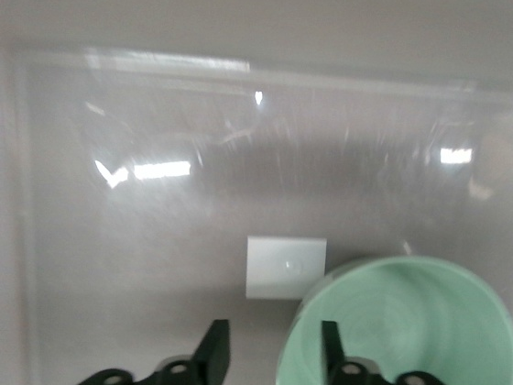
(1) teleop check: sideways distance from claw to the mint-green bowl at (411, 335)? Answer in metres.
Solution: 0.083 metres right
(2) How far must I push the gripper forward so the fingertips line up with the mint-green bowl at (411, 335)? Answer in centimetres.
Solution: About 5.9 centimetres
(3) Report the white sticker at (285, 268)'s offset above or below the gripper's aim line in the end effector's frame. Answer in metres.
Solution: 0.030 metres up
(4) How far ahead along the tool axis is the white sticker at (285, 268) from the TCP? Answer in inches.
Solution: About 1.9 inches
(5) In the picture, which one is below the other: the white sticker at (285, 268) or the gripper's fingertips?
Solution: The gripper's fingertips
